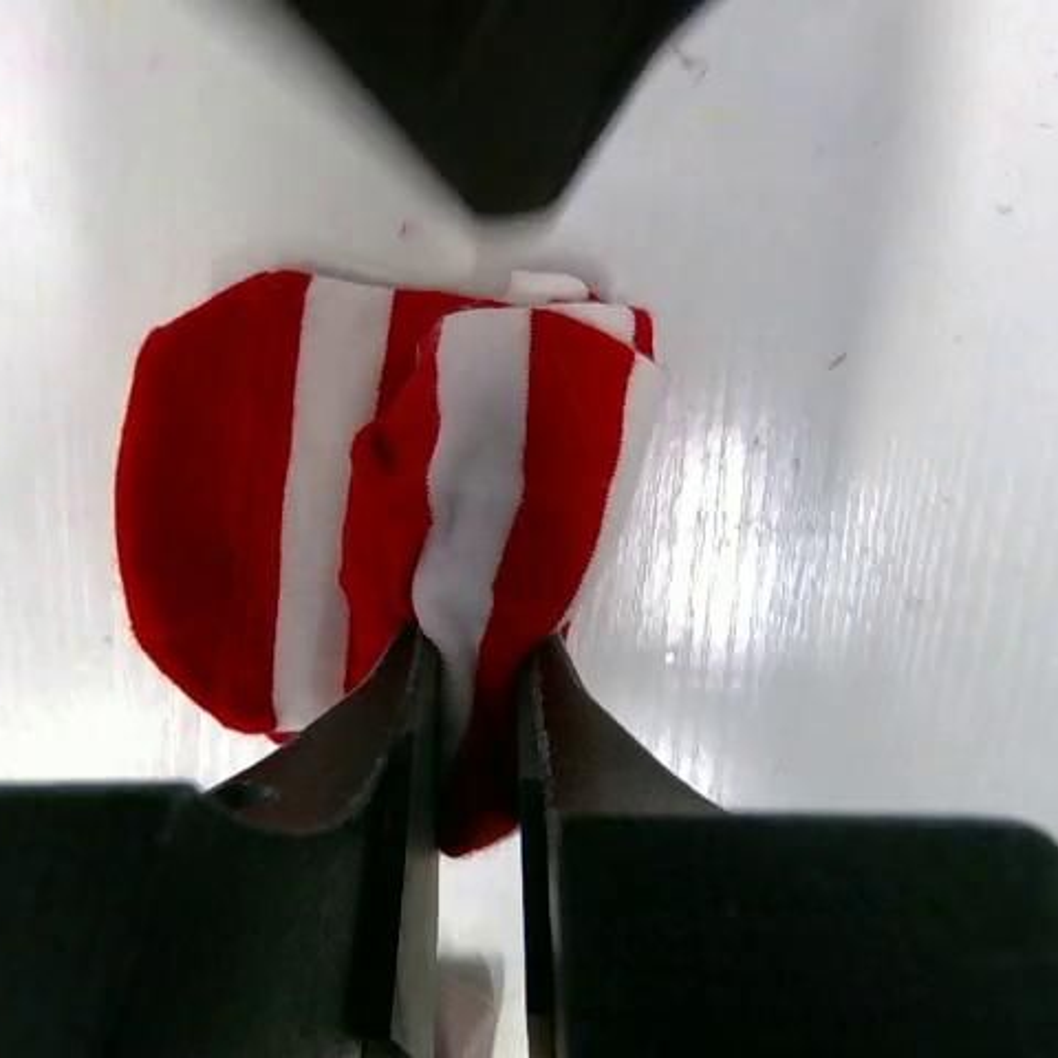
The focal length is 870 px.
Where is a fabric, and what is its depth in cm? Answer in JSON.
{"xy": [355, 461], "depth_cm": 13.7}
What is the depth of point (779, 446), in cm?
16.1
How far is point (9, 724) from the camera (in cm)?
17.2
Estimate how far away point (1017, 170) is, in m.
0.150
